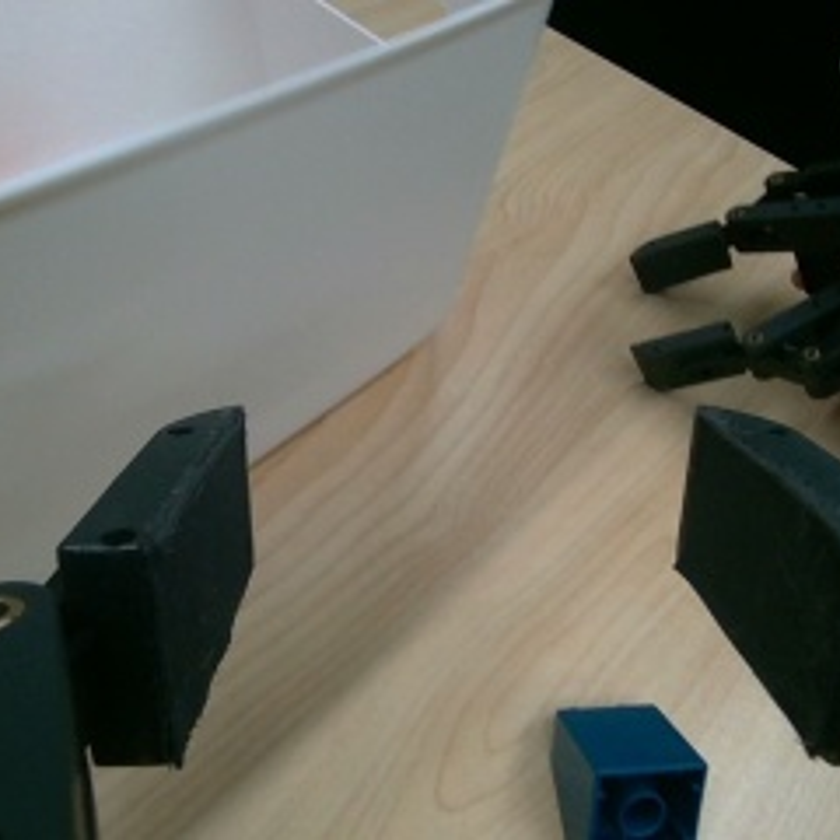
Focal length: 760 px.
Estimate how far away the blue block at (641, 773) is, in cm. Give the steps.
Actual span ≈ 4.0 cm
Edges: (554, 773), (705, 773)
Span in the image = 705 − 554 = 151 px
Depth = focal length × actual span ÷ span in the image = 760 × 4.0 ÷ 151 = 20.1 cm
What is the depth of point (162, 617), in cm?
7.2
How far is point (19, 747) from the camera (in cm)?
5.3
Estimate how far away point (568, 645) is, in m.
0.24
